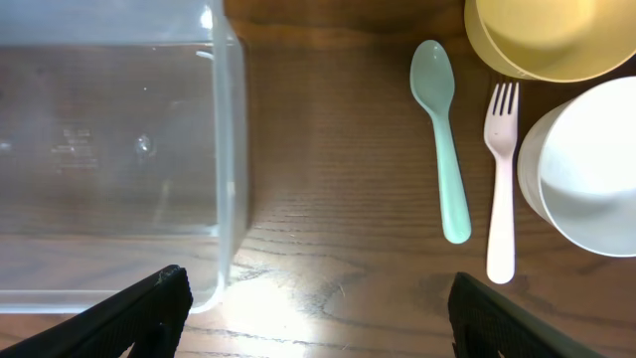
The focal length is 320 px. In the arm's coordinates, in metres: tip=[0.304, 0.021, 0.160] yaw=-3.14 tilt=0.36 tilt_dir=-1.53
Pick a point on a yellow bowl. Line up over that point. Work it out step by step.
Yellow bowl: at (547, 36)
Where the gripper would land: (318, 206)
Gap right in the image ≈ 0.175 m
Gap up in the image ≈ 0.136 m
Image right, in the arm's axes = (cos(yaw), sin(yaw)) = (cos(-3.14), sin(-3.14)) = (-1.000, -0.002)
Image up, in the arm's axes = (-sin(yaw), cos(yaw)) = (0.002, -1.000)
Move = gap right · image right + gap up · image up = 0.175 · (-1.000, -0.002) + 0.136 · (0.002, -1.000) = (-0.175, -0.136) m
Goal = tip + move = (0.304, 0.021) + (-0.175, -0.136) = (0.129, -0.115) m
Distance to move = √((-0.175)² + (-0.136)²) = 0.222 m
Lined up before the move (within 0.02 m)? 0.222 ≥ 0.02, so no
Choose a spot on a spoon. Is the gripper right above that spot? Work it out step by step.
Spoon: at (443, 139)
Where the gripper would land: (318, 206)
Gap right in the image ≈ 0.098 m
Gap up in the image ≈ 0.056 m
Image right, in the arm's axes = (cos(yaw), sin(yaw)) = (cos(-3.14), sin(-3.14)) = (-1.000, -0.002)
Image up, in the arm's axes = (-sin(yaw), cos(yaw)) = (0.002, -1.000)
Move = gap right · image right + gap up · image up = 0.098 · (-1.000, -0.002) + 0.056 · (0.002, -1.000) = (-0.098, -0.056) m
Goal = tip + move = (0.304, 0.021) + (-0.098, -0.056) = (0.206, -0.035) m
Distance to move = √((-0.098)² + (-0.056)²) = 0.113 m
Lined up (within 0.02 m)? 0.113 ≥ 0.02, so no
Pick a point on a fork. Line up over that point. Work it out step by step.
Fork: at (502, 179)
Where the gripper would land: (318, 206)
Gap right in the image ≈ 0.147 m
Gap up in the image ≈ 0.025 m
Image right, in the arm's axes = (cos(yaw), sin(yaw)) = (cos(-3.14), sin(-3.14)) = (-1.000, -0.002)
Image up, in the arm's axes = (-sin(yaw), cos(yaw)) = (0.002, -1.000)
Move = gap right · image right + gap up · image up = 0.147 · (-1.000, -0.002) + 0.025 · (0.002, -1.000) = (-0.147, -0.025) m
Goal = tip + move = (0.304, 0.021) + (-0.147, -0.025) = (0.157, -0.004) m
Distance to move = √((-0.147)² + (-0.025)²) = 0.149 m
Lined up before the move (within 0.02 m)? 0.149 ≥ 0.02, so no
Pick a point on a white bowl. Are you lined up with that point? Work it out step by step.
White bowl: at (587, 170)
Where the gripper would land: (318, 206)
Gap right in the image ≈ 0.215 m
Gap up in the image ≈ 0.032 m
Image right, in the arm's axes = (cos(yaw), sin(yaw)) = (cos(-3.14), sin(-3.14)) = (-1.000, -0.002)
Image up, in the arm's axes = (-sin(yaw), cos(yaw)) = (0.002, -1.000)
Move = gap right · image right + gap up · image up = 0.215 · (-1.000, -0.002) + 0.032 · (0.002, -1.000) = (-0.215, -0.032) m
Goal = tip + move = (0.304, 0.021) + (-0.215, -0.032) = (0.089, -0.011) m
Distance to move = √((-0.215)² + (-0.032)²) = 0.217 m
Lined up (within 0.02 m)? 0.217 ≥ 0.02, so no
